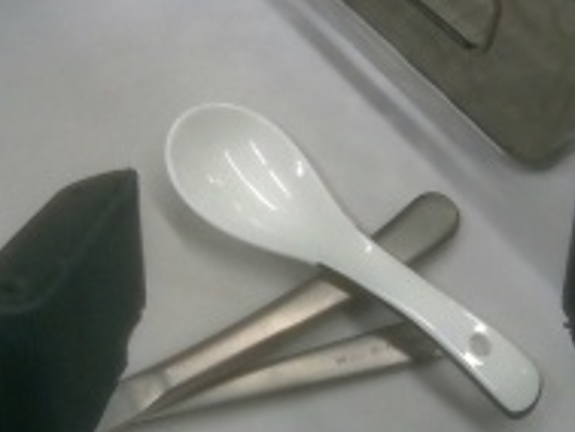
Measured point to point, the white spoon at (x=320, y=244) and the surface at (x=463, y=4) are 129 millimetres apart.
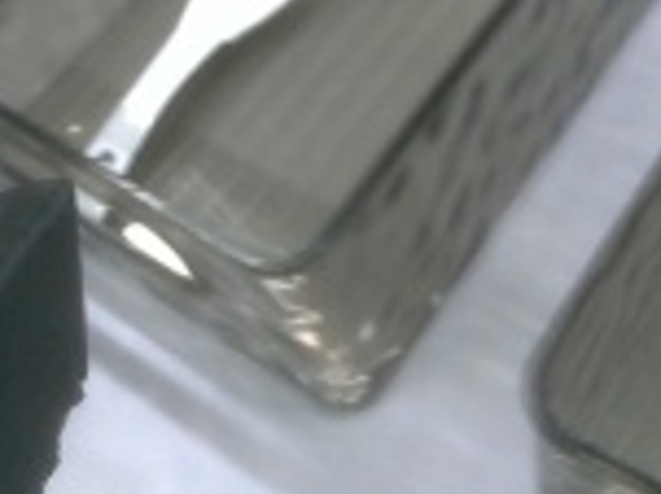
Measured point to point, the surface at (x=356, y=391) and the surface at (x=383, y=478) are 21 millimetres apart.
